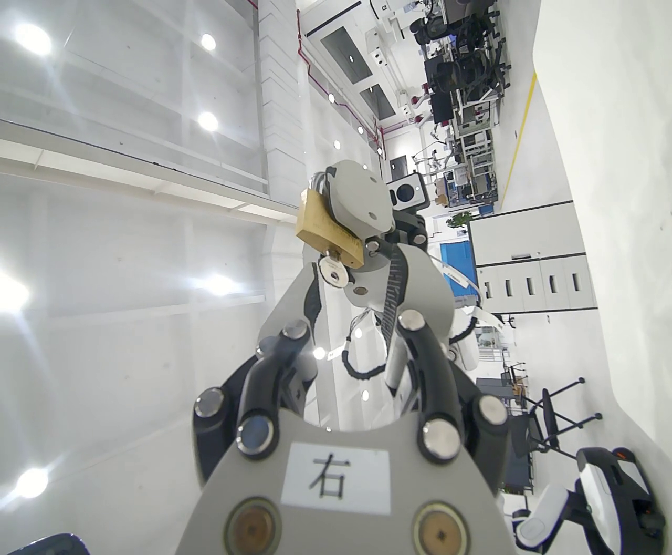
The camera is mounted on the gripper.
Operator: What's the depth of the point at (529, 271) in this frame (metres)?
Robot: Roughly 1.78 m.
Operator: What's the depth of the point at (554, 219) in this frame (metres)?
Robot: Roughly 1.73 m.
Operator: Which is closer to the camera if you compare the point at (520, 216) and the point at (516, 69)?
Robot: The point at (520, 216).
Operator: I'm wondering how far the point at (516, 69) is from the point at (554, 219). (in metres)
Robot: Roughly 2.74 m.
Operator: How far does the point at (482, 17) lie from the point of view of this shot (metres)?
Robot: Roughly 3.31 m.
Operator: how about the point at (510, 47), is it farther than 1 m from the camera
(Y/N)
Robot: Y.
